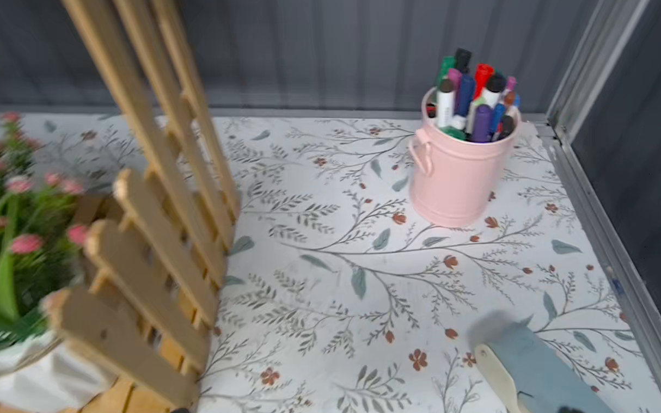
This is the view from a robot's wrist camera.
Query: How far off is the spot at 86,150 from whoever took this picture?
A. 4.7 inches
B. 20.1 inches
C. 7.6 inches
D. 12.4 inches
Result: B. 20.1 inches
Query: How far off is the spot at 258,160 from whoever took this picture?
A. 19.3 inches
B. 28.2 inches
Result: A. 19.3 inches
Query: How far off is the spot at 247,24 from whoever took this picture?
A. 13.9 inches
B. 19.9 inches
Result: B. 19.9 inches
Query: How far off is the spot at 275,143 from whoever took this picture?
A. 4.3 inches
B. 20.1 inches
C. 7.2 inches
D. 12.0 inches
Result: B. 20.1 inches
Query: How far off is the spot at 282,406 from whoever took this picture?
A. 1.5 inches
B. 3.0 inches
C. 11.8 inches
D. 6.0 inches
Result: C. 11.8 inches
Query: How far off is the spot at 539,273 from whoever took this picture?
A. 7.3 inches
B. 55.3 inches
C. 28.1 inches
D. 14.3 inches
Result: D. 14.3 inches
